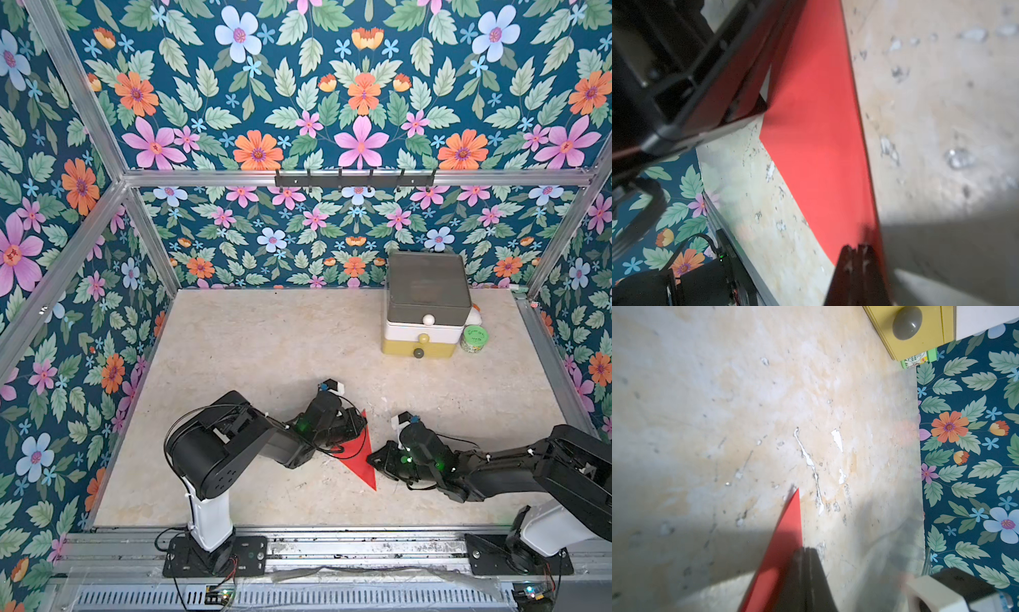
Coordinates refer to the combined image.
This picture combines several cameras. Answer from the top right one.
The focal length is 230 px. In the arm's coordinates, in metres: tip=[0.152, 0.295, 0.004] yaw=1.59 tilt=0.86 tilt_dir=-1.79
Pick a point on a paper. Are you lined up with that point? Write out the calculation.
Paper: at (820, 124)
Where the gripper would land if it went straight down: (859, 252)
Offset right in the image ≈ -0.024 m
Offset up in the image ≈ 0.047 m
Image right, in the arm's axes = (cos(yaw), sin(yaw)) = (cos(1.59), sin(1.59)) = (-0.019, 1.000)
Image up, in the arm's axes = (-sin(yaw), cos(yaw)) = (-1.000, -0.019)
Move = offset right · image right + offset up · image up = -0.024 · (-0.019, 1.000) + 0.047 · (-1.000, -0.019) = (-0.047, -0.025) m
New position = tip + move = (0.152, 0.295) + (-0.047, -0.025) = (0.105, 0.270) m
Length of the move = √((-0.047)² + (-0.025)²) = 0.053 m
Lined up (within 0.02 m)? 0.053 ≥ 0.02, so no
